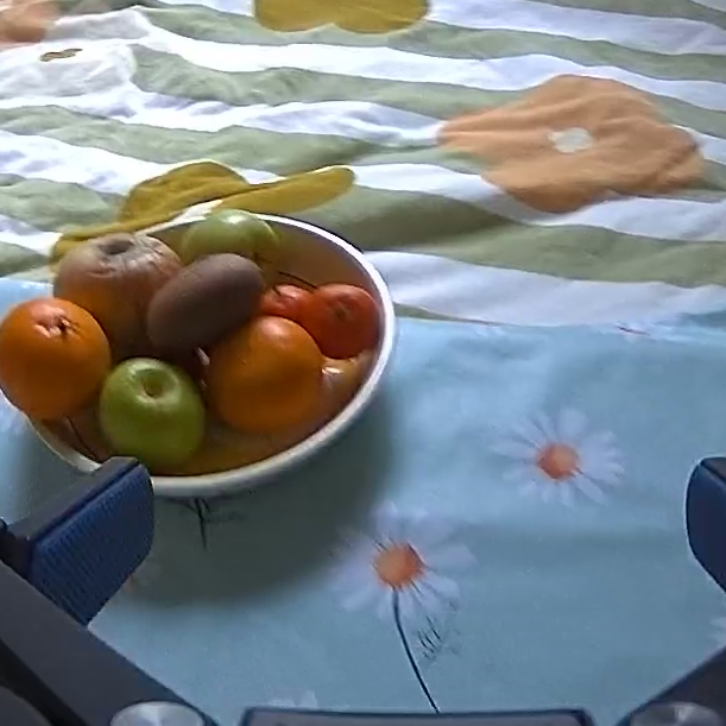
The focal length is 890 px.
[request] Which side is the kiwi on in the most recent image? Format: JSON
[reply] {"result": "left"}
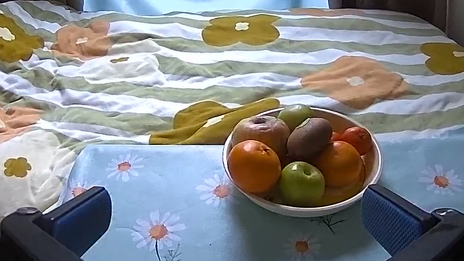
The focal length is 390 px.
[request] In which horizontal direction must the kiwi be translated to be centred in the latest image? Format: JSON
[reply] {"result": "left"}
